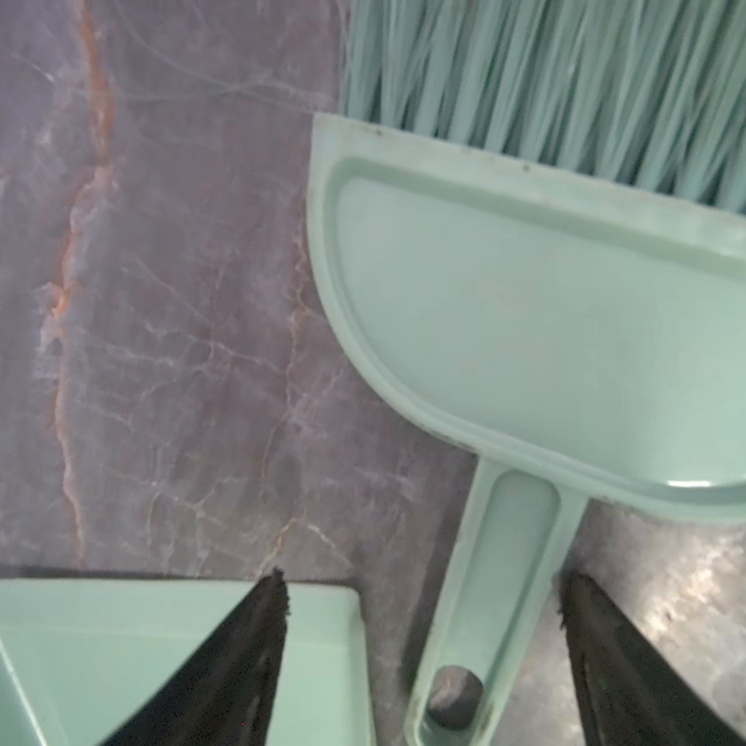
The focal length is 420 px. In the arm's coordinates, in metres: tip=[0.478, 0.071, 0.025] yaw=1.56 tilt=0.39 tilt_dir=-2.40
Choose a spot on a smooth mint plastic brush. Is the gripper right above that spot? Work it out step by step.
Smooth mint plastic brush: pixel (628, 361)
Where the gripper would land: (432, 568)
Offset right in the image ~ 0.040 m
Offset up in the image ~ 0.051 m
Image right, in the arm's axes = (cos(yaw), sin(yaw)) = (cos(1.56), sin(1.56)) = (0.011, 1.000)
Image up, in the arm's axes = (-sin(yaw), cos(yaw)) = (-1.000, 0.011)
Move = offset right * image right + offset up * image up = 0.040 * (0.011, 1.000) + 0.051 * (-1.000, 0.011) = (-0.051, 0.041) m
Target = tip + move = (0.478, 0.071) + (-0.051, 0.041) = (0.427, 0.112) m
Distance to move = sqrt((-0.051)**2 + 0.041**2) = 0.065 m
Lined up (within 0.02 m)? 0.065 >= 0.02, so no
